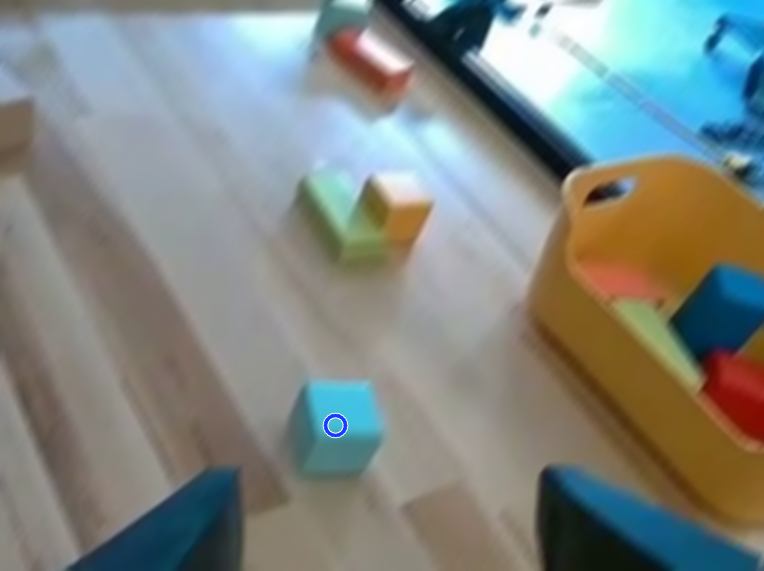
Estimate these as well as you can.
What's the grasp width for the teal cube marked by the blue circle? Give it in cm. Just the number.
3.9

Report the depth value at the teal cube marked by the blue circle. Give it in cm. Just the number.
32.7

